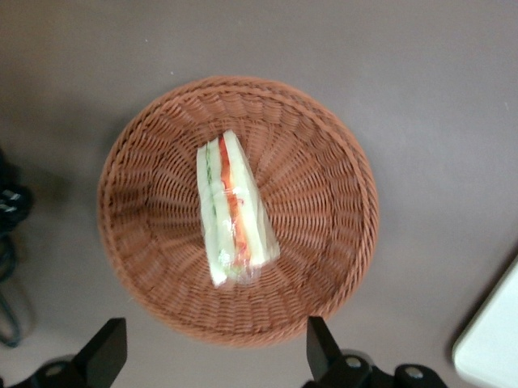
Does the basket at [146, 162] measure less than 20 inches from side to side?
yep
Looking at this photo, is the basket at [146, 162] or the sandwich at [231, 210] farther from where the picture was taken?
The basket is deeper.
